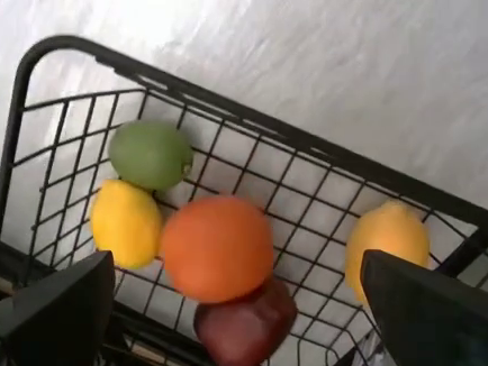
Reading the camera's view from left to right, is the gripper reached after the lemon at [124, 222]?
yes
Suppose the image is mirrored across its vertical midline. Is the lemon at [124, 222] then left or right of centre?
right
